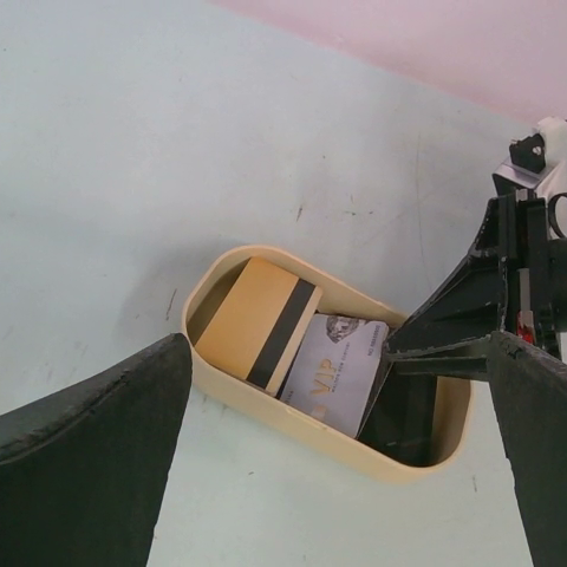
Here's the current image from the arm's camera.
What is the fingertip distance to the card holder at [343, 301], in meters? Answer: about 0.206 m
